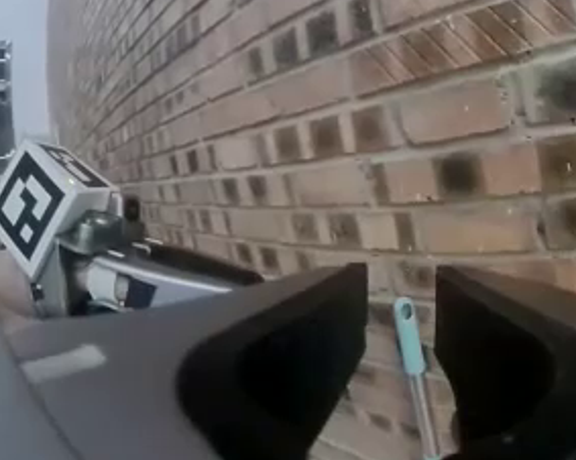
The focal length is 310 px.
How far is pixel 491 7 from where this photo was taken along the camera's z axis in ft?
0.549

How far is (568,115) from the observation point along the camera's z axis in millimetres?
162

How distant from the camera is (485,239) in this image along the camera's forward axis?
0.262 m

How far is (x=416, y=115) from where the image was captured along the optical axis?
26.3 centimetres

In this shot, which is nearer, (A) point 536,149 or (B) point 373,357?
(A) point 536,149

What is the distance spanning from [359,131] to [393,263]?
160mm

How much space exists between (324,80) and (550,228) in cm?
29.0

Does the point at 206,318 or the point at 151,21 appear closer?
the point at 206,318

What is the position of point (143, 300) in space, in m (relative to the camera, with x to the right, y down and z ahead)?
(-0.092, 0.047, 0.212)

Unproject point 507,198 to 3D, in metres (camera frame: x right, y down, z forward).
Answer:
(0.192, -0.016, 0.230)

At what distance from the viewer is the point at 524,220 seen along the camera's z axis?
22.7cm

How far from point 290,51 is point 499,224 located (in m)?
0.322

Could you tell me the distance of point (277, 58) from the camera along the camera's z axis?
375 mm

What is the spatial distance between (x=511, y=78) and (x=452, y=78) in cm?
5.5

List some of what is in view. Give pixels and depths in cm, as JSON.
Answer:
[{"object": "mop handle", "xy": [414, 357], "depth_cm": 40.0}]

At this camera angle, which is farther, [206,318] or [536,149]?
[536,149]

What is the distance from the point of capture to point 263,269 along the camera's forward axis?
57.6cm

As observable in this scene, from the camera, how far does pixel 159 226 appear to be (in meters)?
0.940
